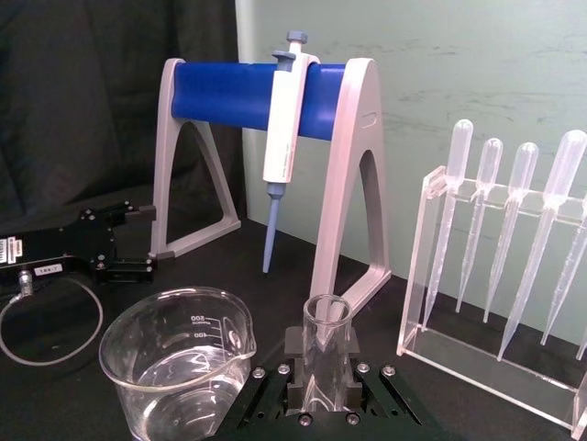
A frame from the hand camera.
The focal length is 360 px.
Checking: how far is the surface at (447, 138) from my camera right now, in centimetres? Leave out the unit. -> 67.7
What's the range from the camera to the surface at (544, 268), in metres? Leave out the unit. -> 0.647
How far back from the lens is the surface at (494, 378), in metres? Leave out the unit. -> 0.336
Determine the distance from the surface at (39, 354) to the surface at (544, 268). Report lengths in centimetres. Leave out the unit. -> 77.1
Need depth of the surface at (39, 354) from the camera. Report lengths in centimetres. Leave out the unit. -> 37.3
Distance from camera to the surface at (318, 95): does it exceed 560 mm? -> nope
